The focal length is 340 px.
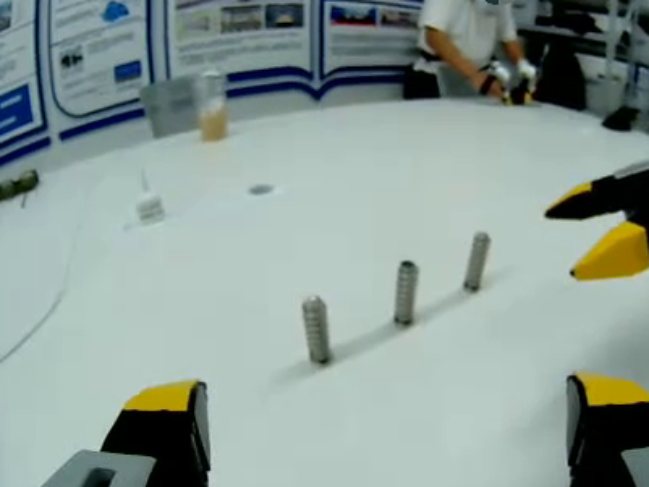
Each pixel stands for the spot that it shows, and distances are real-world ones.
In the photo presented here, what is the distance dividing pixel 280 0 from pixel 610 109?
2270 mm

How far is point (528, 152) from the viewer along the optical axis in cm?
65.0

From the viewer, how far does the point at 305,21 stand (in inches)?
75.55

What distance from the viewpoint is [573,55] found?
1.626 metres

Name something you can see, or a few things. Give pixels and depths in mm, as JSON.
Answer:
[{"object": "person", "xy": [470, 10], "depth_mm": 1196}]

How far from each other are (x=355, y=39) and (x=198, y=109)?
1.825m

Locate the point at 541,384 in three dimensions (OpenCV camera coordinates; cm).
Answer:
(14.9, 10.5, 19.4)

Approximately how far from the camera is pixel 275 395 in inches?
8.63

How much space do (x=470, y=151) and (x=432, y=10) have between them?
0.996m

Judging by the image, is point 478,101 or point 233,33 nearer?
point 478,101

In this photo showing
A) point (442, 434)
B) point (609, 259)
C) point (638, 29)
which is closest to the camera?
point (609, 259)

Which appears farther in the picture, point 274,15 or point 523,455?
point 274,15

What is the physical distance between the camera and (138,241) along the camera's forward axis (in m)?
0.408

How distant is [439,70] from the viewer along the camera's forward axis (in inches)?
50.91

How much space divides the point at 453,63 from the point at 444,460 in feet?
4.803

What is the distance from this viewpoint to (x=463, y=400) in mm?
199

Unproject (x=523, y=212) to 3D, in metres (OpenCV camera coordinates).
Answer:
(0.270, -0.040, 0.411)

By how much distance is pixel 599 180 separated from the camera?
207 millimetres
